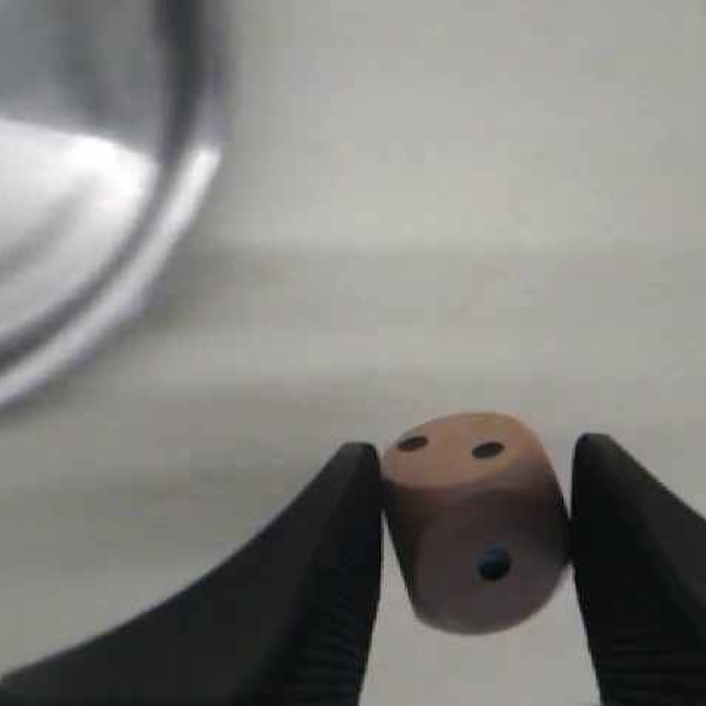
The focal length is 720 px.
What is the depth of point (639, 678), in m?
0.08
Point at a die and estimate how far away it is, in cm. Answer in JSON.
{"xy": [472, 499], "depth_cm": 11.1}
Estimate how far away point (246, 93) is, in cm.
22.2
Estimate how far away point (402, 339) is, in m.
0.24
